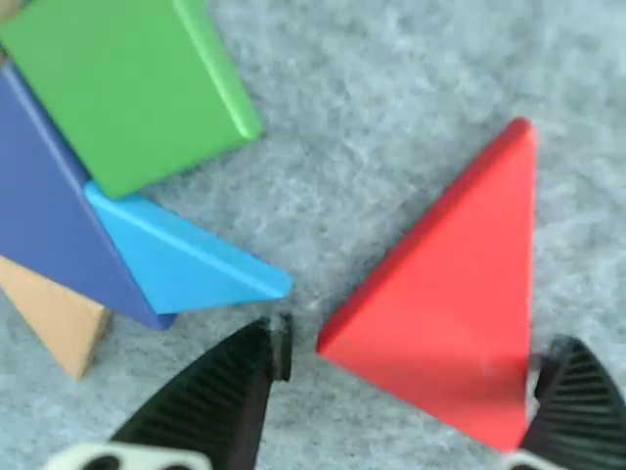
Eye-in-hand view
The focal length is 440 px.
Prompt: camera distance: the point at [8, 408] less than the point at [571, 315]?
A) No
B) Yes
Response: A)

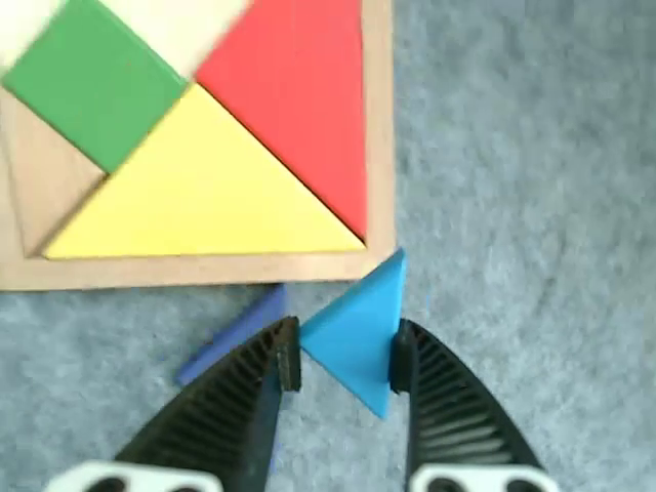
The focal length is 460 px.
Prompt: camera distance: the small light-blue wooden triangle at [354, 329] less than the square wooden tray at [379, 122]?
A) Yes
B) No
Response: A)

